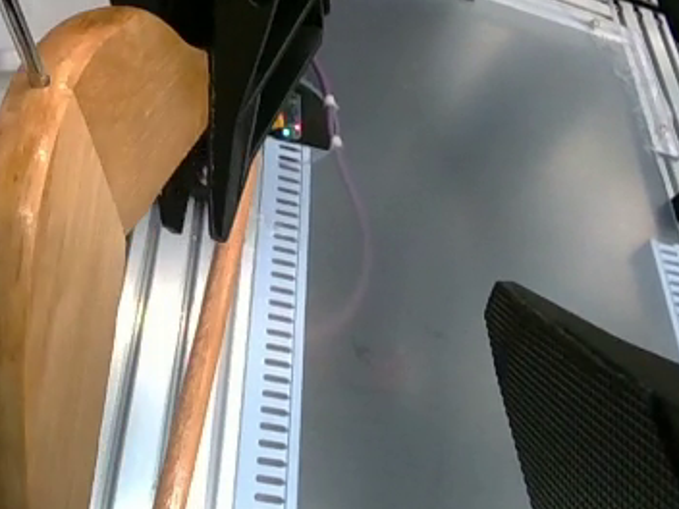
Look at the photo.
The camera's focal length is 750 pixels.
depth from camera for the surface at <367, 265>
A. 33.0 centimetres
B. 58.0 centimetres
B

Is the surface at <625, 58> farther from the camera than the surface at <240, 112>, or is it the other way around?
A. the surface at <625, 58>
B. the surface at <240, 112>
A

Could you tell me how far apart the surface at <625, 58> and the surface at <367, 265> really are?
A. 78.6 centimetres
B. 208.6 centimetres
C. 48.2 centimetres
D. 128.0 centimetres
C

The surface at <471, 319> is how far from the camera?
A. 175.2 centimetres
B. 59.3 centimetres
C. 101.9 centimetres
B

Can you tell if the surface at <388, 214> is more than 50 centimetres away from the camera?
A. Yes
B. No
A

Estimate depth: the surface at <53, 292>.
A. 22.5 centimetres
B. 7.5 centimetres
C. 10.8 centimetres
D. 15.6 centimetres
C

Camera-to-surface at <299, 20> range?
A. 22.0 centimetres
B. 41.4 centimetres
A

